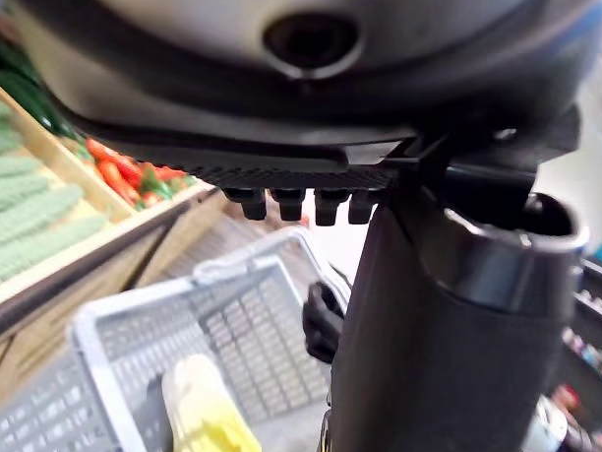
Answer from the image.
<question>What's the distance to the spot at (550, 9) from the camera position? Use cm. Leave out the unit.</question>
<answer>4.0</answer>
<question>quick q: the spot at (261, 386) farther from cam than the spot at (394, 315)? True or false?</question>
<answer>True.</answer>
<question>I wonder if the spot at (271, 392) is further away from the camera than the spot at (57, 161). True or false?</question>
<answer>False.</answer>
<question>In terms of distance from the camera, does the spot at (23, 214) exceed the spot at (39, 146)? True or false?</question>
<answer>False.</answer>
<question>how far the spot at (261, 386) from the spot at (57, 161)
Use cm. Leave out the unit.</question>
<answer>57.1</answer>
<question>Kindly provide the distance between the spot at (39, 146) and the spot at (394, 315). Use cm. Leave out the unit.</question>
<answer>74.5</answer>
